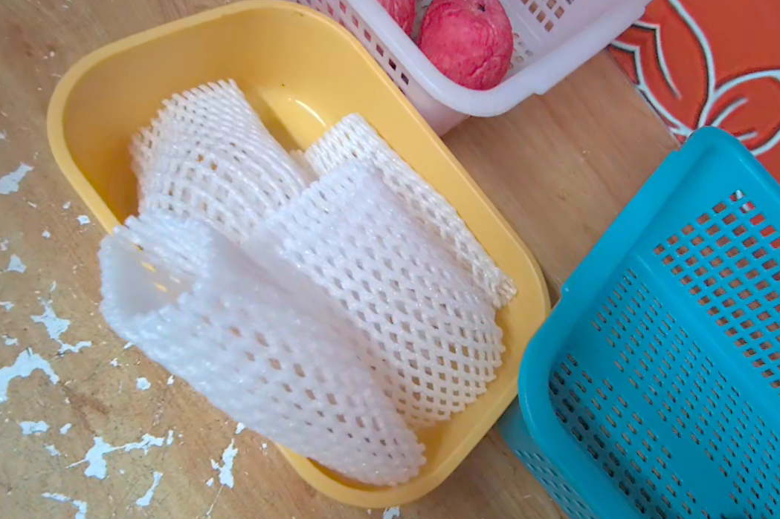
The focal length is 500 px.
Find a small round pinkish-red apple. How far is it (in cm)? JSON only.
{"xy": [466, 32], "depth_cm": 33.3}
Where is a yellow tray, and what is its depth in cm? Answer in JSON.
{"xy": [303, 69], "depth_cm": 30.9}
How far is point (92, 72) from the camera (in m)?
0.232
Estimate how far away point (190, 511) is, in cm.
23.7
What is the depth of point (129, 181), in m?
0.264
